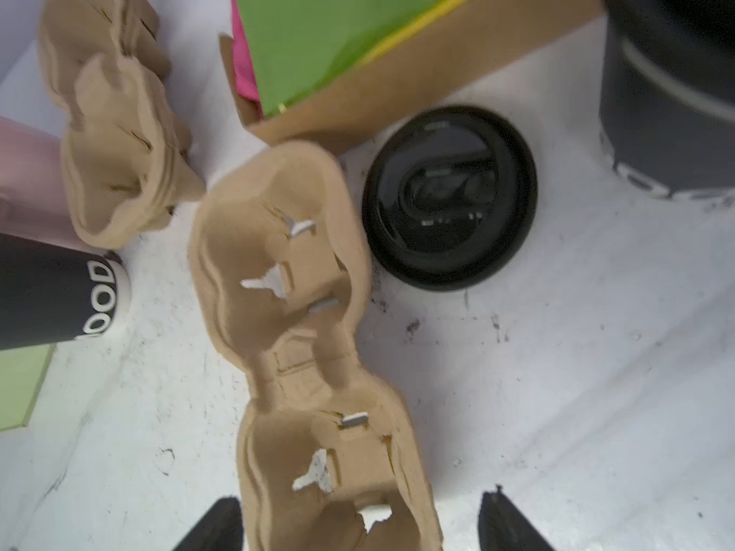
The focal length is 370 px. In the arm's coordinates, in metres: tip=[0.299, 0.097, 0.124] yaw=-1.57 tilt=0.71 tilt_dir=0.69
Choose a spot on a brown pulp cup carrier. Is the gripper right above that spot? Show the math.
Brown pulp cup carrier: at (328, 459)
Spot straight below the gripper: (454, 421)
Offset right in the picture ≈ -0.073 m
Offset up in the picture ≈ -0.027 m
Picture right, in the arm's axes = (cos(yaw), sin(yaw)) = (cos(-1.57), sin(-1.57)) = (0.001, -1.000)
Picture up, in the arm's axes = (-sin(yaw), cos(yaw)) = (1.000, 0.001)
Move = offset right * picture right + offset up * picture up = -0.073 * (0.001, -1.000) + (-0.027) * (1.000, 0.001) = (-0.027, 0.073) m
Target = tip + move = (0.299, 0.097) + (-0.027, 0.073) = (0.272, 0.170) m
Distance to move = sqrt((-0.027)^2 + 0.073^2) = 0.078 m
Lined up (within 0.02 m)? 0.078 >= 0.02, so no
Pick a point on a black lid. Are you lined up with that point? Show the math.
Black lid: at (452, 181)
Spot straight below the gripper: (454, 421)
Offset right in the picture ≈ 0.006 m
Offset up in the picture ≈ 0.111 m
Picture right, in the arm's axes = (cos(yaw), sin(yaw)) = (cos(-1.57), sin(-1.57)) = (0.001, -1.000)
Picture up, in the arm's axes = (-sin(yaw), cos(yaw)) = (1.000, 0.001)
Move = offset right * picture right + offset up * picture up = 0.006 * (0.001, -1.000) + 0.111 * (1.000, 0.001) = (0.111, -0.006) m
Target = tip + move = (0.299, 0.097) + (0.111, -0.006) = (0.410, 0.091) m
Distance to move = sqrt(0.111^2 + (-0.006)^2) = 0.111 m
Lined up (within 0.02 m)? 0.111 >= 0.02, so no
